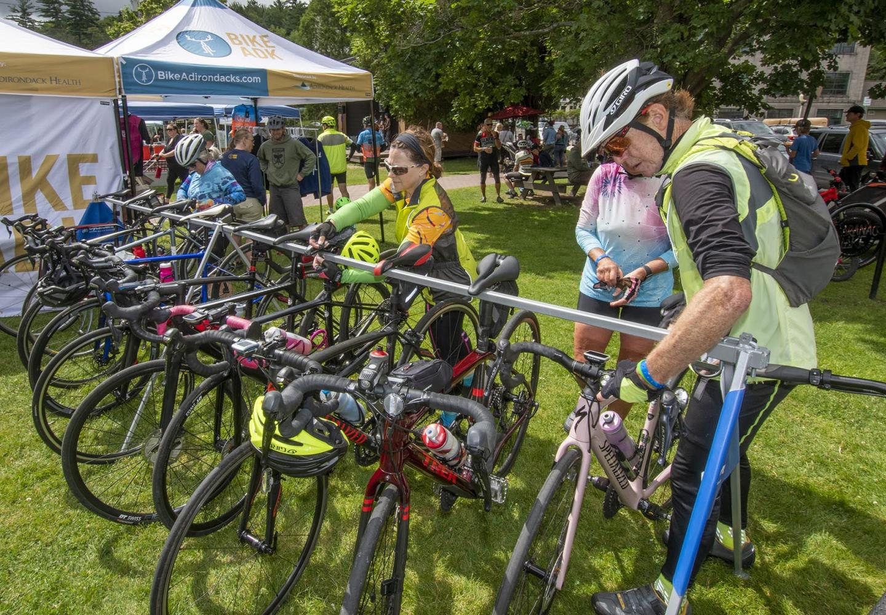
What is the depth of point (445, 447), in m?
2.041
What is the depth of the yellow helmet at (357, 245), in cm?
306.6
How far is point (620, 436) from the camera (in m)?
2.410
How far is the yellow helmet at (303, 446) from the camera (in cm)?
178.3
